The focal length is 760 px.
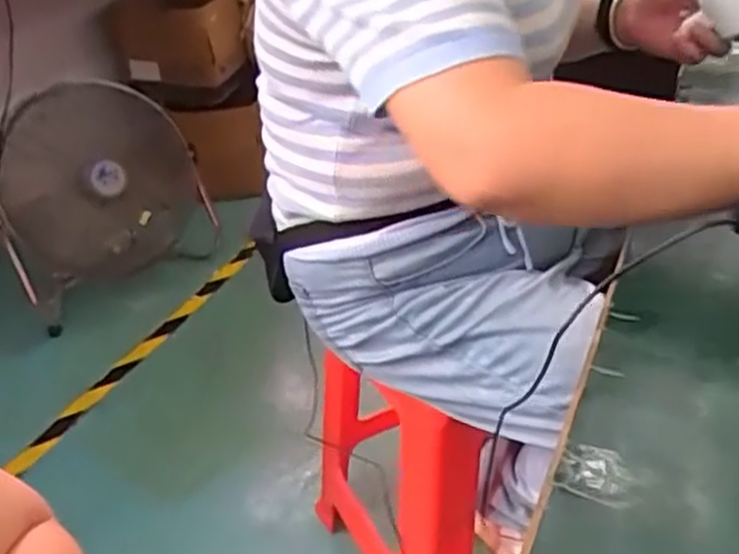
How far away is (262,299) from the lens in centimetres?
168.8

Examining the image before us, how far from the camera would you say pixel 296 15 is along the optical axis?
23.74 inches

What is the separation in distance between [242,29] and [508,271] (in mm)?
1547

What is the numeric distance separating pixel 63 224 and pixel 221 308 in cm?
37.4

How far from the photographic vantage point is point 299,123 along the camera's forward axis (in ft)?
2.312

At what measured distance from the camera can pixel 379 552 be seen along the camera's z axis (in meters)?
1.091

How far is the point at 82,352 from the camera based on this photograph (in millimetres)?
1793

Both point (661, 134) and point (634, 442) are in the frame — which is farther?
point (661, 134)

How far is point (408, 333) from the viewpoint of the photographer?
28.85 inches

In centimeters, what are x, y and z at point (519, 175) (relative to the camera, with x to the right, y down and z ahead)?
(9.7, -6.5, 48.6)

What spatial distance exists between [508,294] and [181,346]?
107.4cm

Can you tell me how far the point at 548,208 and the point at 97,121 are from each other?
4.299 feet

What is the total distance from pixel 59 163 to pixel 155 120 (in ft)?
0.742

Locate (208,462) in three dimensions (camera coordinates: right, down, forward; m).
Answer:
(-0.291, 0.335, 1.369)

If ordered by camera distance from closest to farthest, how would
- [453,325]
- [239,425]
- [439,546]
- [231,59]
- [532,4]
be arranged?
1. [532,4]
2. [453,325]
3. [439,546]
4. [239,425]
5. [231,59]

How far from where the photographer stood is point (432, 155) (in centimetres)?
51.3

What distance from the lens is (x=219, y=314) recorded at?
167.6 centimetres

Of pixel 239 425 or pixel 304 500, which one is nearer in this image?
pixel 304 500

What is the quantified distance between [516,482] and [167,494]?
0.688m

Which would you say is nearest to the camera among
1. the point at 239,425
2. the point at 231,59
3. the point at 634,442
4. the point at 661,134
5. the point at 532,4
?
the point at 634,442

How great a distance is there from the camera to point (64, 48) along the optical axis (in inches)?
61.27

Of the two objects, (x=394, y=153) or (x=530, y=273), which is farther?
(x=530, y=273)

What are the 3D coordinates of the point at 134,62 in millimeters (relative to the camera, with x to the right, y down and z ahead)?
(-612, -559, 1970)
